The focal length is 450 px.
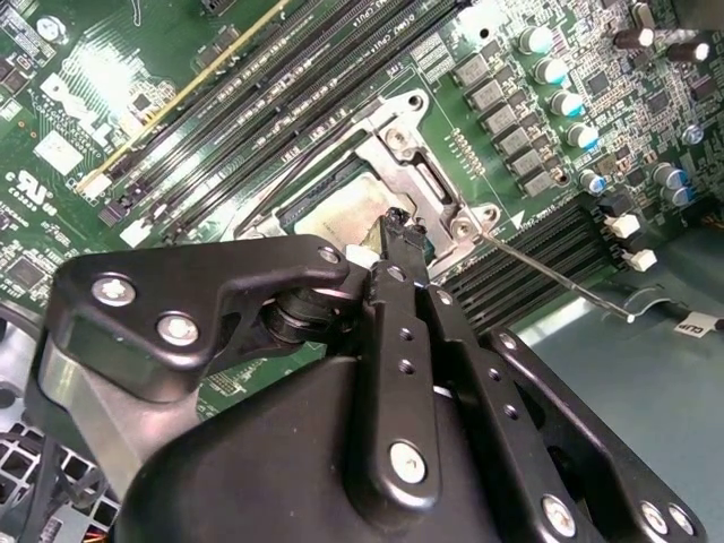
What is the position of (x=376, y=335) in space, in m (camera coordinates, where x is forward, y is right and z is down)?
(0.092, 0.003, 0.014)

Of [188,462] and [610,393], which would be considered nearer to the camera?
[188,462]

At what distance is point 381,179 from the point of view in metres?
0.169

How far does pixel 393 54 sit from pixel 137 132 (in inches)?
3.78

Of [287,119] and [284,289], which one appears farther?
[287,119]

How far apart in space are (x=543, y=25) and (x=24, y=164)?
0.637ft

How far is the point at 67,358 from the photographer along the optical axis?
2.77 inches

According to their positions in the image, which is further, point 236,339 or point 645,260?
point 645,260

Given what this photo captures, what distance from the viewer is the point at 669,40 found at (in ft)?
0.520

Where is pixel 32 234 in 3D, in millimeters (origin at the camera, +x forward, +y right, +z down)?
(177, -132, -14)

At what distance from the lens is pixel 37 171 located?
0.166 m

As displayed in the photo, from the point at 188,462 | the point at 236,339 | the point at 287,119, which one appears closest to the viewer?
the point at 188,462

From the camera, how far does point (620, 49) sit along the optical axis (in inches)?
6.26

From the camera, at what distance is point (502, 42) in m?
0.156

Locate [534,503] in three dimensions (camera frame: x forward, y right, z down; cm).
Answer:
(6.5, 2.6, 3.5)

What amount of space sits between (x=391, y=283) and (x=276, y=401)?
0.186 feet

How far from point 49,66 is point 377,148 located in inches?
4.53

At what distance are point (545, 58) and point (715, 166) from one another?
0.297 ft

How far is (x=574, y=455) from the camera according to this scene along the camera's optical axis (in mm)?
95

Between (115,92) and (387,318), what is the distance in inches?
5.11

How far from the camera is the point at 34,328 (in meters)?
0.189

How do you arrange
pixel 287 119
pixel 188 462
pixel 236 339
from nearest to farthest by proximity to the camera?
1. pixel 188 462
2. pixel 236 339
3. pixel 287 119

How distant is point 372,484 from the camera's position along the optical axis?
61mm
